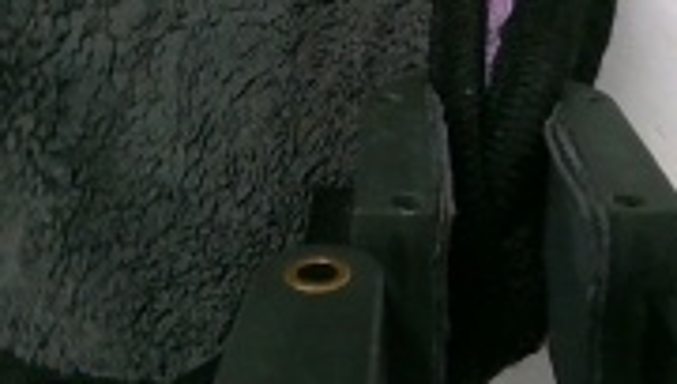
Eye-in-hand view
Q1. What's the camera depth reading for the surface at x=43, y=77?
1) 169 mm
2) 95 mm
3) 302 mm
A1. 1)

Q2. Say the depth of the surface at x=607, y=141.
1) 26 mm
2) 47 mm
3) 85 mm
4) 153 mm
A2. 3)

Q3. What's the as-the-crow-flies distance from the surface at x=663, y=340 to the surface at x=618, y=314? Roughly is fine.
A3. 4 mm

Q4. Is it the case that the surface at x=663, y=340 is closer to the camera than the surface at x=524, y=344?
1) No
2) Yes
A4. 2)

Q5. For this image, determine the depth of the surface at x=588, y=224.
1) 76 mm
2) 710 mm
3) 160 mm
4) 336 mm
A5. 1)

